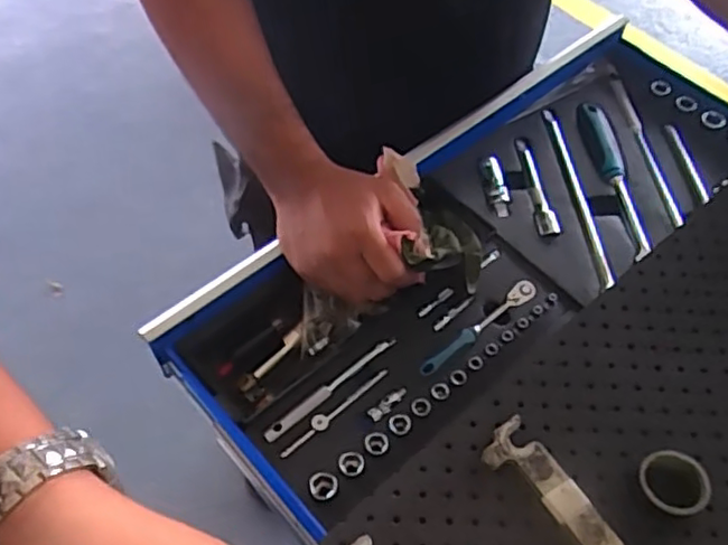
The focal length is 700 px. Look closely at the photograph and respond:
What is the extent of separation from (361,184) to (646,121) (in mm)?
341

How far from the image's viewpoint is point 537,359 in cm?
47.7

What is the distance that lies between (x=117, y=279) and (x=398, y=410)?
137.2 cm

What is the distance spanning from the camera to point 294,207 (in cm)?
56.7

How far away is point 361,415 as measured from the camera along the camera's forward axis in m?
0.543

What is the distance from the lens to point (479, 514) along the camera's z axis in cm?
41.9

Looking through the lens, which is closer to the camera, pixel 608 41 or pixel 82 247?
pixel 608 41

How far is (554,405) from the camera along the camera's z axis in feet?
1.499

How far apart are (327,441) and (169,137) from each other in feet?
5.368

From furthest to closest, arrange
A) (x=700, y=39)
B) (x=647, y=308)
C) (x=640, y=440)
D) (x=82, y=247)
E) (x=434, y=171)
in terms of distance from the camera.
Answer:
(x=700, y=39), (x=82, y=247), (x=434, y=171), (x=647, y=308), (x=640, y=440)

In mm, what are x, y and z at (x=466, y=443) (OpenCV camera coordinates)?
(66, 110, 442)

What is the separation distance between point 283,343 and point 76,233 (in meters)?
1.464

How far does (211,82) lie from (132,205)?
1.420 metres

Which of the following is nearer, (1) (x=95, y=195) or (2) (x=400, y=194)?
(2) (x=400, y=194)

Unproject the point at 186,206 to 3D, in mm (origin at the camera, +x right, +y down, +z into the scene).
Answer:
(-481, -179, 1903)

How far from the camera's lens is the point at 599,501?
1.392 ft

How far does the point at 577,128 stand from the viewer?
71.0 cm

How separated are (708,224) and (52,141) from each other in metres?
1.850

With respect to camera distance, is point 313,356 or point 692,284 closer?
point 692,284

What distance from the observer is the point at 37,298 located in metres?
1.666

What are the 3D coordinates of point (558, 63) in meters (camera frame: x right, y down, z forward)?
(0.197, -0.212, 0.715)

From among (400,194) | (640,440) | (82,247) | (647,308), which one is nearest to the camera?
(640,440)

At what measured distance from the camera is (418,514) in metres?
0.417
